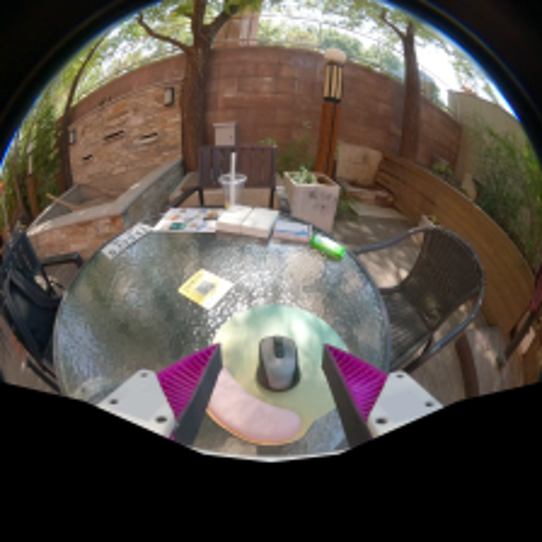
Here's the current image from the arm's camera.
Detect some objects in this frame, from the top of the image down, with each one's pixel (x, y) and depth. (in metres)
1. brown wooden bench: [257, 163], 1.162 m
2. clear plastic cup: [233, 187], 0.614 m
3. white planter box: [315, 204], 1.792 m
4. white book: [233, 218], 0.580 m
5. magazine: [175, 218], 0.625 m
6. white book: [260, 223], 0.571 m
7. white book: [284, 231], 0.569 m
8. green bottle: [320, 243], 0.532 m
9. black wicker chair: [446, 272], 0.695 m
10. yellow card: [206, 289], 0.414 m
11. green mouse pad: [238, 337], 0.331 m
12. gray computer mouse: [277, 366], 0.260 m

